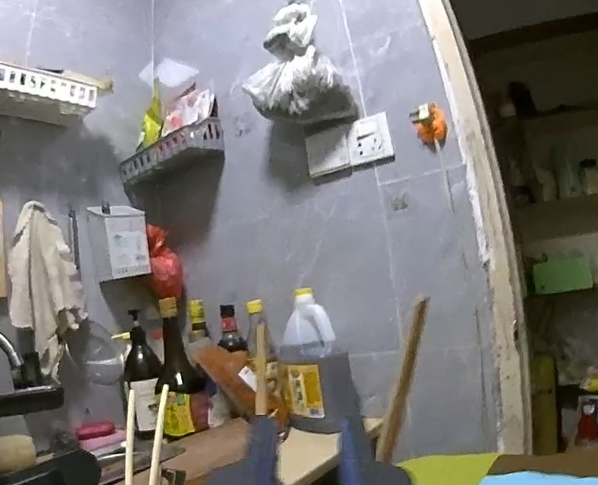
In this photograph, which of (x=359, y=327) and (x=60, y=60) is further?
(x=60, y=60)

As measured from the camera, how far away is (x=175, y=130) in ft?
3.063

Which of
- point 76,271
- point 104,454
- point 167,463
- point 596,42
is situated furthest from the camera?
point 596,42

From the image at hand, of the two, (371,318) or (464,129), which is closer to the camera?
(464,129)

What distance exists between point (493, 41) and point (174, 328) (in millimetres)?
1956

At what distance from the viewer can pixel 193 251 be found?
1.043m

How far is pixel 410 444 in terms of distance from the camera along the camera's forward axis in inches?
28.84

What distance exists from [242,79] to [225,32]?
168 millimetres

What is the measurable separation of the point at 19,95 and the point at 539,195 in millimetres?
1890

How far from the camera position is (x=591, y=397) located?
139.6 cm

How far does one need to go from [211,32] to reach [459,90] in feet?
2.154

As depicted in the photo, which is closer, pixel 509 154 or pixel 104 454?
pixel 104 454

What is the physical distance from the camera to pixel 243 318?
3.105ft

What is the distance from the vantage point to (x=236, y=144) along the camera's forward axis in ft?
3.248

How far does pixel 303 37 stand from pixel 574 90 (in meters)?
1.558

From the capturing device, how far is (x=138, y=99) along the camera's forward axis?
1132mm

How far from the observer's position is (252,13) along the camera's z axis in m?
0.997

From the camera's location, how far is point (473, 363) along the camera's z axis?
2.267 ft

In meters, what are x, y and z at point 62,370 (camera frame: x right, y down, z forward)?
(-0.480, 0.244, 0.802)

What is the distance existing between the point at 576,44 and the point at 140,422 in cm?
225.4

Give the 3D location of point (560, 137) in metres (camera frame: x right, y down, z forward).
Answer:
(1.151, -0.509, 1.744)

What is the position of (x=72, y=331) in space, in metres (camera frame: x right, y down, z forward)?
(-0.459, 0.167, 0.823)

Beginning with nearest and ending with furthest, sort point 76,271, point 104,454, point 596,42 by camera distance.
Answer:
point 104,454 → point 76,271 → point 596,42
